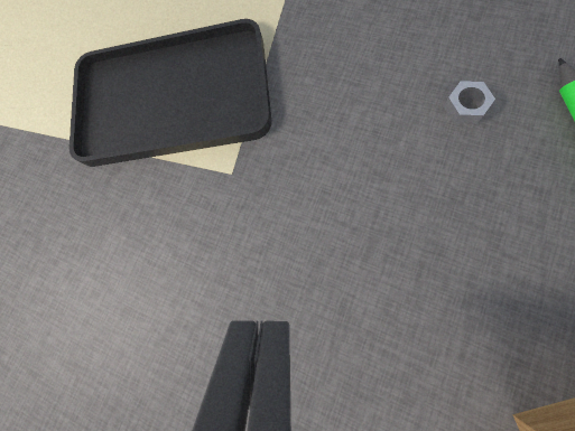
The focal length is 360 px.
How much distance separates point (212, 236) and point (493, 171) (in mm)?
202

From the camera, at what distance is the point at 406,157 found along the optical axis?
25.7 centimetres

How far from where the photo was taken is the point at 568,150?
24.3 centimetres

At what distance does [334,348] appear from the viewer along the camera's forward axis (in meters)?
0.24

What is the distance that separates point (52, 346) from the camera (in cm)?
26.4

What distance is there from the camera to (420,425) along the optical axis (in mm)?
223

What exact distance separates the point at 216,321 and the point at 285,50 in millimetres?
218

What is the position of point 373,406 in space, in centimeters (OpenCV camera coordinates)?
(5.2, 11.7, 22.8)

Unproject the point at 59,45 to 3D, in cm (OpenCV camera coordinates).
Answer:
(-21.6, -16.1, 32.3)

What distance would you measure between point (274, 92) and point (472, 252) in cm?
18.5

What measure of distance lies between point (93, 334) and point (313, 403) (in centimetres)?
16.4

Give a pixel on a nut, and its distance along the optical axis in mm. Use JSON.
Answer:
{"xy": [475, 95], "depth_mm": 253}

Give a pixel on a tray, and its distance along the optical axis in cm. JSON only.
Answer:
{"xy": [170, 94], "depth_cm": 29.1}

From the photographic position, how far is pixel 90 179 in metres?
0.29

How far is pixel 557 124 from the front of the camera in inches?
9.73

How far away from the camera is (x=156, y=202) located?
277 mm
